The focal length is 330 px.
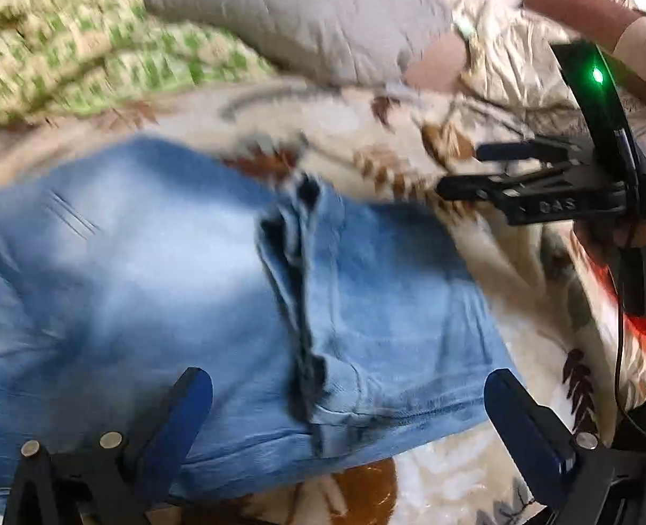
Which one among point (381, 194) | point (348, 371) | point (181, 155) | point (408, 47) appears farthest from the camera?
point (408, 47)

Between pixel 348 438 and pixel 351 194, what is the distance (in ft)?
0.726

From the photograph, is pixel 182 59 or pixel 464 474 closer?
pixel 464 474

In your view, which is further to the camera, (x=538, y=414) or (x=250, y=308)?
(x=250, y=308)

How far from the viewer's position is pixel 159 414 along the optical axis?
7.7cm

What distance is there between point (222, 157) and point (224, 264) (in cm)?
15.2

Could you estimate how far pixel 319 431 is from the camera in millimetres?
128

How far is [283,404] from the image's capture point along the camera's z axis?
0.136m

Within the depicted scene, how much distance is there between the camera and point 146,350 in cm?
13.4

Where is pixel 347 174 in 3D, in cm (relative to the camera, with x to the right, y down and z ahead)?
(2.4, -8.9, 32.1)

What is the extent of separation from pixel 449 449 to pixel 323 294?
11.8cm

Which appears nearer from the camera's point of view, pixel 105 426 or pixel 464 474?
pixel 105 426

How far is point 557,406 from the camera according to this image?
18.8 centimetres

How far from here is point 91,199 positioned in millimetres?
153

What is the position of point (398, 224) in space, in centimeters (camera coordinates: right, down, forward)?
(5.2, -2.7, 22.4)

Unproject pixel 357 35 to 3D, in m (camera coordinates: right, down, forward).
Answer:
(0.046, -0.350, 0.414)

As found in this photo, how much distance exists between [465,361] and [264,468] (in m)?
0.125

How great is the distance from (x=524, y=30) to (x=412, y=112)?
0.478 m

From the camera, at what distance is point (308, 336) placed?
15.7cm

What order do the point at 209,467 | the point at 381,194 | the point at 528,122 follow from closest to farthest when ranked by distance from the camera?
the point at 209,467 < the point at 381,194 < the point at 528,122

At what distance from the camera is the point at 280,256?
0.643 ft

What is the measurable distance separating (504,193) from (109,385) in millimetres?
230

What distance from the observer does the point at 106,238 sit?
0.153m
